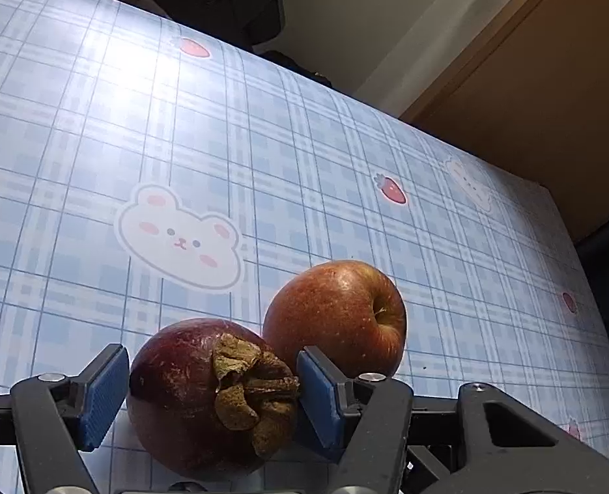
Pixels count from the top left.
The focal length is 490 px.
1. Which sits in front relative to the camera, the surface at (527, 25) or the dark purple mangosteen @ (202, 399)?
the dark purple mangosteen @ (202, 399)
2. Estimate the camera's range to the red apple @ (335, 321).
approximately 0.188 m
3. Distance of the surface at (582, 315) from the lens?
approximately 0.483 m
